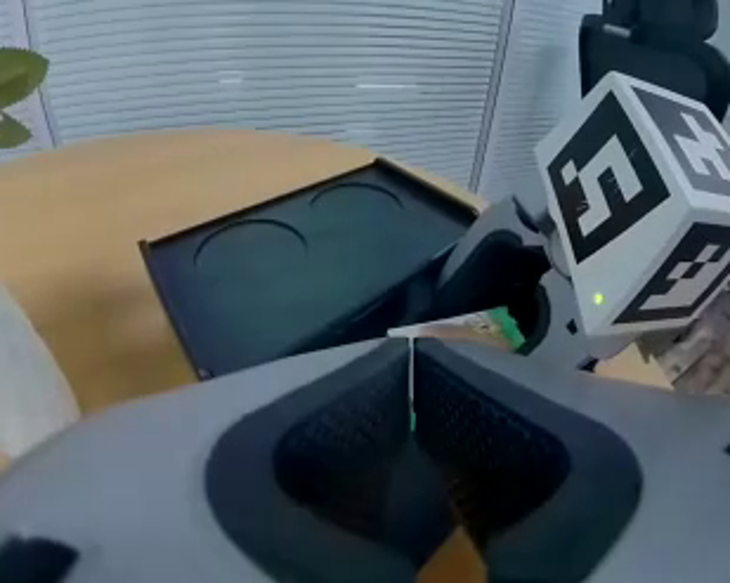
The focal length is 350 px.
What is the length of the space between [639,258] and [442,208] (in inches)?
8.90

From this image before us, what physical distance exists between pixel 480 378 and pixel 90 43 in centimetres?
84.5

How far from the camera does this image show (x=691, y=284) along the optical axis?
11.3 cm

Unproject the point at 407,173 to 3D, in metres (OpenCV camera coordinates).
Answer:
(0.042, -0.116, 0.339)

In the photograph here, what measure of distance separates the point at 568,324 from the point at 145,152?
0.62 m

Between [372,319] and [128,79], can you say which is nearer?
[372,319]

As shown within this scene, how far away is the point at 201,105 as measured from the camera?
656 millimetres

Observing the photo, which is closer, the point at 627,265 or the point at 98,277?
the point at 627,265

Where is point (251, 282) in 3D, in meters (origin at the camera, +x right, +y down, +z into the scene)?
(-0.078, -0.004, 0.251)

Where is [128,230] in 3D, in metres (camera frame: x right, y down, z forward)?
(-0.274, -0.054, 0.381)

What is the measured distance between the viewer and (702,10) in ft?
1.06

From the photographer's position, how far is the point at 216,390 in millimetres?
90

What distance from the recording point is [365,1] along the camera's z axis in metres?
0.57

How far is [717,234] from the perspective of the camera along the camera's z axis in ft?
0.30

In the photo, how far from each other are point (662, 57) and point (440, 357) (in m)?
0.75

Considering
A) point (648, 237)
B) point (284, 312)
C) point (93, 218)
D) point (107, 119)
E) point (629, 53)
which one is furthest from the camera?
point (107, 119)

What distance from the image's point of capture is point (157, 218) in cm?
39.9

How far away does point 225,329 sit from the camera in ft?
0.74

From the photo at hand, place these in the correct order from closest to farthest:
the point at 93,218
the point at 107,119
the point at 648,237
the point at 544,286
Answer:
the point at 648,237 → the point at 544,286 → the point at 93,218 → the point at 107,119

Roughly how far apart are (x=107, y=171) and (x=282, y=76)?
1.311 feet

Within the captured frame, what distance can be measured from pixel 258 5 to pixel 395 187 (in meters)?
0.54

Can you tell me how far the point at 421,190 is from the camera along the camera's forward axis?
0.33 meters

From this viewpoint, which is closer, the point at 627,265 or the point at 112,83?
the point at 627,265
